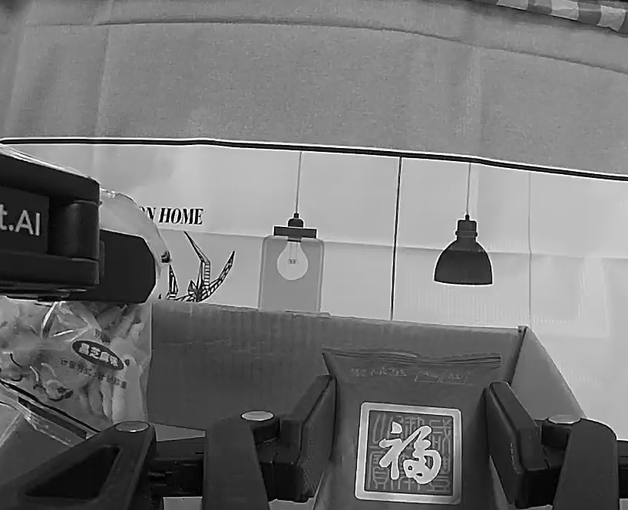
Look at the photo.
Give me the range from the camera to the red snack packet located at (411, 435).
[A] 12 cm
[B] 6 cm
[A] 12 cm
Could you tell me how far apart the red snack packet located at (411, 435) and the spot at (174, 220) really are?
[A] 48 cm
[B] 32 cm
[A] 48 cm
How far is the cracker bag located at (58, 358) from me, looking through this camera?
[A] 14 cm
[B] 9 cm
[A] 14 cm
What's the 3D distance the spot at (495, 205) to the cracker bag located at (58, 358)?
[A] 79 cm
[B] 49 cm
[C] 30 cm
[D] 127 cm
[B] 49 cm
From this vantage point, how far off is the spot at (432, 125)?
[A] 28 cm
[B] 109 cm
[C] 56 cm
[C] 56 cm
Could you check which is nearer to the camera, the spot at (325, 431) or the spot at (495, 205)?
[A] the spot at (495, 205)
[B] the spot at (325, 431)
[B] the spot at (325, 431)
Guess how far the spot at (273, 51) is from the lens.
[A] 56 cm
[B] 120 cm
[A] 56 cm
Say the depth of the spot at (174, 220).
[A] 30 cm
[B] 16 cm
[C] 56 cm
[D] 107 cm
[C] 56 cm
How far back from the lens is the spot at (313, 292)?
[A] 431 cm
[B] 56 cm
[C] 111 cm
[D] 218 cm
[B] 56 cm
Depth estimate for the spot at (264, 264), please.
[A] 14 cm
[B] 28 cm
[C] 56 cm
[C] 56 cm
